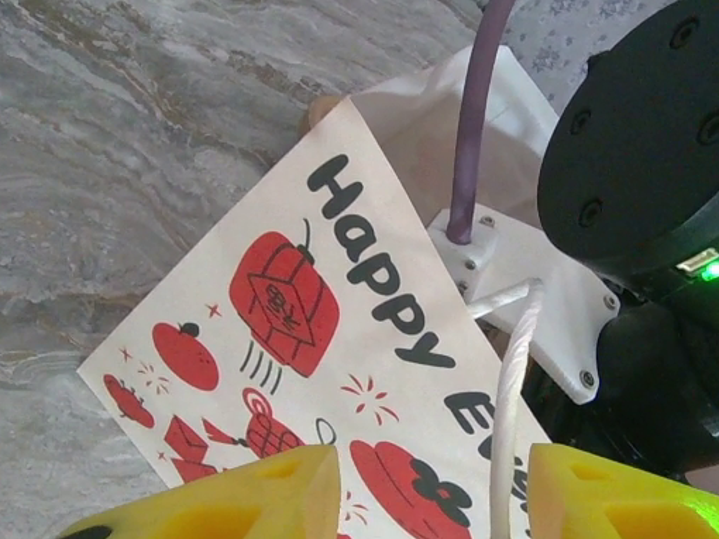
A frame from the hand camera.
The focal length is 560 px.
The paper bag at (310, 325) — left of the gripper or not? Yes.
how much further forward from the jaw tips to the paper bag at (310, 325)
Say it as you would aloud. Four inches.
